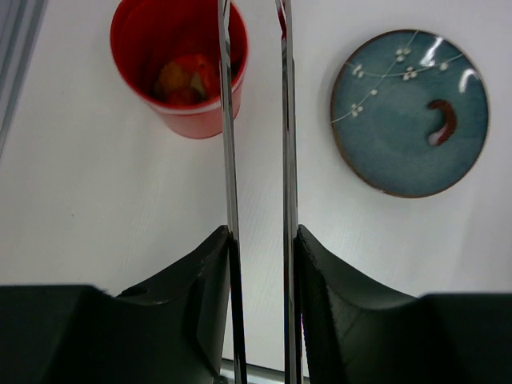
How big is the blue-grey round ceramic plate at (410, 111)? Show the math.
Actual size ≈ 20.9 cm
Opposite edges: (410, 30), (410, 197)
Apparent size = 197 - 30 = 167 px
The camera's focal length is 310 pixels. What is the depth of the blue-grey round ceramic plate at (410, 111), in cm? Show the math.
Depth = focal length × actual size / apparent size = 310 × 20.9 / 167 = 38.8 cm
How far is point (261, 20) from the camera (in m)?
0.39
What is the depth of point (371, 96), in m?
0.40
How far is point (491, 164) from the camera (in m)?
0.43
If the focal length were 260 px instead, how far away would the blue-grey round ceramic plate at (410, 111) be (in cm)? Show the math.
Depth = focal length × actual size / apparent size = 260 × 20.9 / 167 = 32.5 cm
